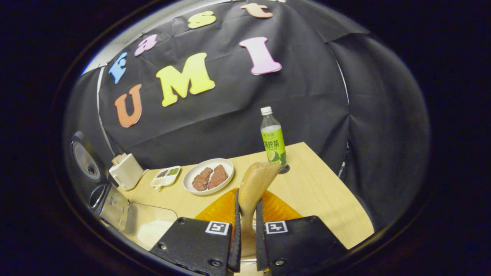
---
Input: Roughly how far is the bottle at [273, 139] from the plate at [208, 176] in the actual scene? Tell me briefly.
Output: Around 28.6 centimeters, point to point.
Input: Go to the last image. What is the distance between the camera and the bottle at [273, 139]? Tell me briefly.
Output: Close to 34.5 centimeters.
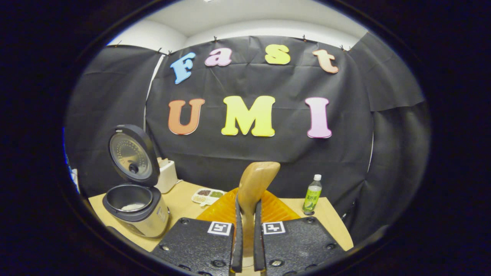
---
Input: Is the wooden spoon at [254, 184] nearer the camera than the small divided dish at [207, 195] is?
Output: yep
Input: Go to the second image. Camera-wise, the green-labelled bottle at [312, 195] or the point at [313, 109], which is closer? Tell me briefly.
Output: The green-labelled bottle at [312, 195].
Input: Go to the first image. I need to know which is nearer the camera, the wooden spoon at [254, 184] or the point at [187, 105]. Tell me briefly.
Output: The wooden spoon at [254, 184] is nearer the lens.
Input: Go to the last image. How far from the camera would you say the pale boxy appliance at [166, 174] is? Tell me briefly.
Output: It's roughly 58.1 centimeters from the lens.
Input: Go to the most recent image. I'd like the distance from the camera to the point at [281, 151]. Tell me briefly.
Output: I'd say 76.8 centimeters.
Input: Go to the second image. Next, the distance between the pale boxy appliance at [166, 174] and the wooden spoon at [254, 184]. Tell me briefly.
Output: approx 69.5 centimeters
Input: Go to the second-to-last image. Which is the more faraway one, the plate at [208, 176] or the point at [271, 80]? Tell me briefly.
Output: The point at [271, 80] lies farther out.
